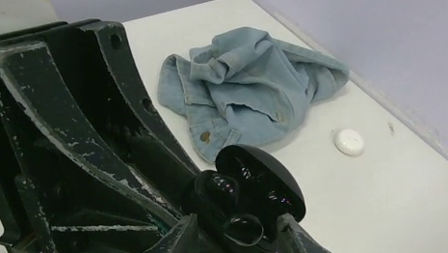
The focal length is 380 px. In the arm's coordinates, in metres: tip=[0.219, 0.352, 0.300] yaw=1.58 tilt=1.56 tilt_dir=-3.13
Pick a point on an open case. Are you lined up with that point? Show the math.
Open case: pixel (267, 183)
Going straight down, the gripper lands at: (233, 233)
Gap right in the picture ≈ 0.013 m
Gap up in the picture ≈ 0.022 m
Picture right, in the arm's axes = (cos(yaw), sin(yaw)) = (cos(1.58), sin(1.58)) = (-0.009, 1.000)
Picture up, in the arm's axes = (-sin(yaw), cos(yaw)) = (-1.000, -0.009)
Move = gap right × picture right + gap up × picture up = 0.013 × (-0.009, 1.000) + 0.022 × (-1.000, -0.009) = (-0.022, 0.013) m
Target = tip + move = (0.219, 0.352) + (-0.022, 0.013) = (0.197, 0.365) m
Distance to move = √((-0.022)² + 0.013²) = 0.026 m
Lined up (within 0.02 m)? 0.026 ≥ 0.02, so no
